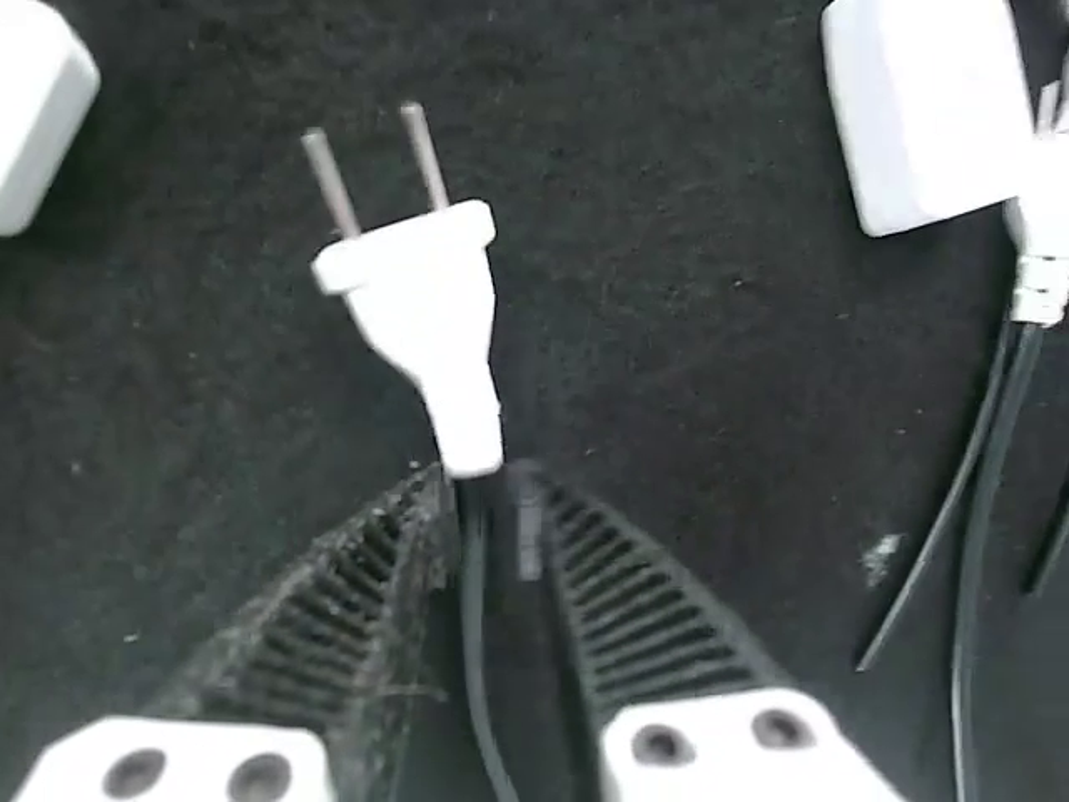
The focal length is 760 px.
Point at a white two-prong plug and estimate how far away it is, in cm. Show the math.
Location: (413, 283)
Opposite edges: (345, 297), (493, 287)
Apparent size = √((493 - 345)² + (297 - 287)²) = 148 px
True size ≈ 2.2 cm
Distance = focal length × true size / apparent size = 760 × 2.2 / 148 = 11.3 cm
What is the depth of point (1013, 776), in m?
0.19
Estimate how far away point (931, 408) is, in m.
0.17
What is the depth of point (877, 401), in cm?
16.7
